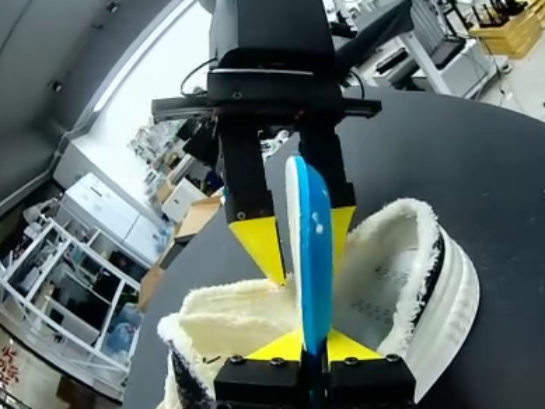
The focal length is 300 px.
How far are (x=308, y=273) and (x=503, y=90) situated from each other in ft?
6.00

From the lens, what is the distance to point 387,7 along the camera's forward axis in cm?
104.1

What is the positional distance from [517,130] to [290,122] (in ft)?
0.55

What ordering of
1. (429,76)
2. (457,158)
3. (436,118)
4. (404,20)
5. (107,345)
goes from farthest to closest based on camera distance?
(107,345)
(429,76)
(404,20)
(436,118)
(457,158)

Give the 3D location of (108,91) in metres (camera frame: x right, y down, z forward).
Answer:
(-2.703, -1.827, 4.029)

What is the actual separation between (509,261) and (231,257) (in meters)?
0.35

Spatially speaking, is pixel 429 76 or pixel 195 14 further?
pixel 195 14

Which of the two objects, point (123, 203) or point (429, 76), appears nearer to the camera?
point (429, 76)

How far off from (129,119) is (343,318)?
5.24 metres

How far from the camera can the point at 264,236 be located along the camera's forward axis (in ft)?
0.48

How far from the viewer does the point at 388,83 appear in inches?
69.71

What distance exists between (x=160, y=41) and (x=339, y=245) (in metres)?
5.00

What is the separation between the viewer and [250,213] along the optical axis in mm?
146

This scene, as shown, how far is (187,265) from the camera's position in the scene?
0.57m

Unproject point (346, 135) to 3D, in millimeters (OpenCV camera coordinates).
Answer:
(98, -95, 383)

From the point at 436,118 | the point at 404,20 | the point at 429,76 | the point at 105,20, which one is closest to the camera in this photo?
the point at 436,118

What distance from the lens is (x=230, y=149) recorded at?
0.15 metres

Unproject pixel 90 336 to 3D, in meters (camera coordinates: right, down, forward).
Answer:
(-1.917, 1.278, 2.387)

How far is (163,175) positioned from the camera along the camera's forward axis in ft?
15.10

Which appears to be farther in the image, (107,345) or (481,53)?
(107,345)

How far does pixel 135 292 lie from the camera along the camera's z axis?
10.912ft

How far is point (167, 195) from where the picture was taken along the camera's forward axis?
419.5 centimetres

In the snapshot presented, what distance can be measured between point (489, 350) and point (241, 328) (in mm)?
123
